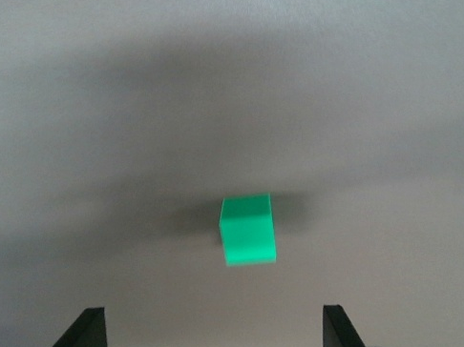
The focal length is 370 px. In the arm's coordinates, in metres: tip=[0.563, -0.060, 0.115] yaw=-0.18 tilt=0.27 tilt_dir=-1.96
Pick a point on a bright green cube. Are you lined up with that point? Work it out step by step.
Bright green cube: pixel (246, 216)
Where the gripper would land: (228, 222)
Gap right in the picture ≈ 0.012 m
Gap up in the picture ≈ 0.003 m
Picture right, in the arm's axes = (cos(yaw), sin(yaw)) = (cos(-0.18), sin(-0.18)) = (0.984, -0.179)
Picture up, in the arm's axes = (-sin(yaw), cos(yaw)) = (0.179, 0.984)
Move = gap right · picture right + gap up · picture up = 0.012 · (0.984, -0.179) + 0.003 · (0.179, 0.984) = (0.012, 0.001) m
Goal = tip + move = (0.563, -0.060) + (0.012, 0.001) = (0.575, -0.059) m
Distance to move = √(0.012² + 0.001²) = 0.012 m
Lined up (within 0.02 m)? 0.012 < 0.02, so yes
